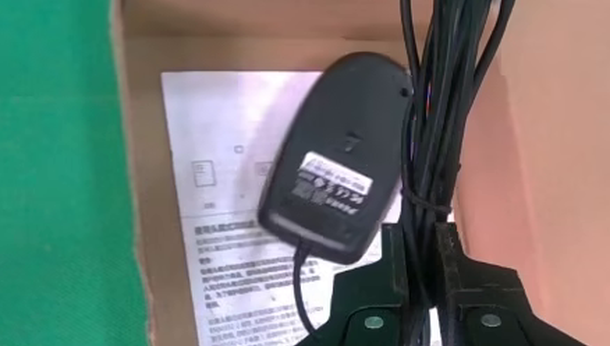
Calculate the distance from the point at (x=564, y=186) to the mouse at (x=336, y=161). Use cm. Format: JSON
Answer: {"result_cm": 11.2}
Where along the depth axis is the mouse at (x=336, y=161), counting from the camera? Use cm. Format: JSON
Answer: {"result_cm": 29.5}
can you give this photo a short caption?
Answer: upside-down mouse in a cardboard box
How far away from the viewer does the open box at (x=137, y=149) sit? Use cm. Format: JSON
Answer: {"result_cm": 28.3}
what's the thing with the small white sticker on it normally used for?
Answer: moving a computer's pointer
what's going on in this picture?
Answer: a black gripper and a bundle of black cables are over an open cardboard box that has an upside-down black mouse lying on a printed sheet of paper.
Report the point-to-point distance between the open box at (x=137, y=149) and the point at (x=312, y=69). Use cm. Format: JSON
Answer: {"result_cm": 9.4}
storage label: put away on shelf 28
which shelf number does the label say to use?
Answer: the label says shelf 28.
